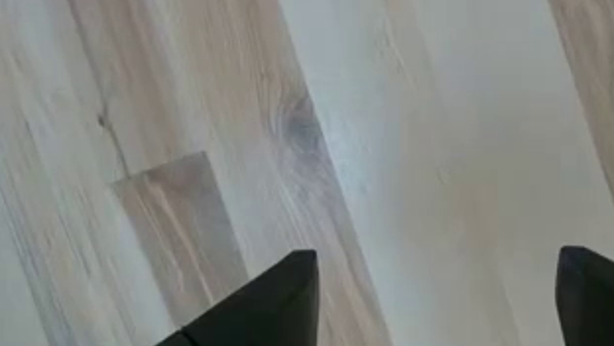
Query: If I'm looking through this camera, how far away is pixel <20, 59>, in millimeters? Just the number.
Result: 254
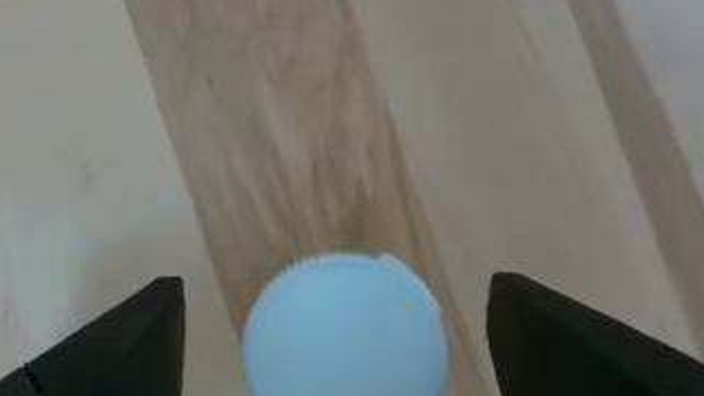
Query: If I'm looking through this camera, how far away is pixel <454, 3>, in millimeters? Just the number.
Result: 155
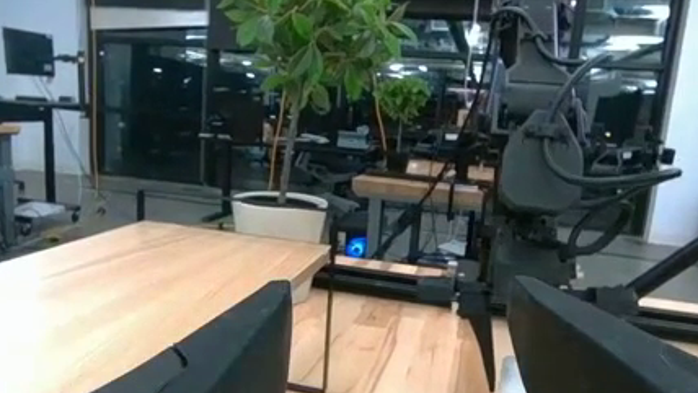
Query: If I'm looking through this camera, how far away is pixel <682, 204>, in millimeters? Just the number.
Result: 3706
